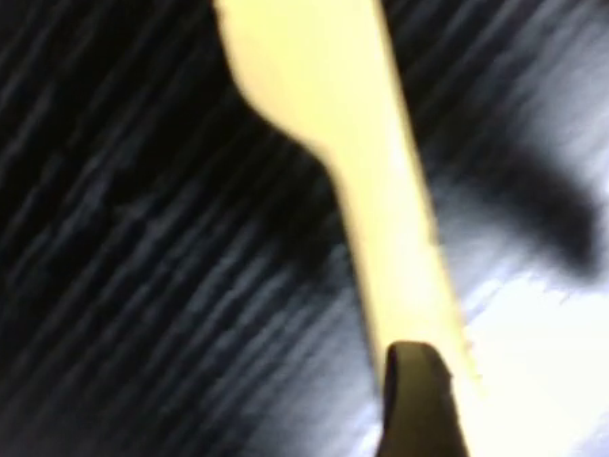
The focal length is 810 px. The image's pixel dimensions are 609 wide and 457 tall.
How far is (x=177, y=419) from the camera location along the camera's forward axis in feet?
0.45

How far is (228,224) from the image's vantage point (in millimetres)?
126

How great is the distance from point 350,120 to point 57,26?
1.73 inches

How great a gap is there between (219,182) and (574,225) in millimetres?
57

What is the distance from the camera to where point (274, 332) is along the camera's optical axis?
0.438 feet

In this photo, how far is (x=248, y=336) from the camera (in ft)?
0.44

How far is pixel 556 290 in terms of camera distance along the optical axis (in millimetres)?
135

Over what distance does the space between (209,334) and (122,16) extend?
0.170 feet

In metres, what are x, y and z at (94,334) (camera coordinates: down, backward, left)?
(0.017, -0.131, 0.034)

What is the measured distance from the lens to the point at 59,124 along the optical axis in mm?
118

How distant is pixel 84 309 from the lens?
12.9cm

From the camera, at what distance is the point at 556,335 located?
138 millimetres

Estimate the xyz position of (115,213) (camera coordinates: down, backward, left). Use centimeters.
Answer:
(-0.2, -12.4, 2.9)

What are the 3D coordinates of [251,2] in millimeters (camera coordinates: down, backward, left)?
(-32, -114, 7)

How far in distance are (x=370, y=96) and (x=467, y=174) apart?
0.02 meters

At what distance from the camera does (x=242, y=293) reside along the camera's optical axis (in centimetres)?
13.1

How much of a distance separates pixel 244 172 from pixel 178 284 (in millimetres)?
21

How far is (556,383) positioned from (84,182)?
3.36 inches
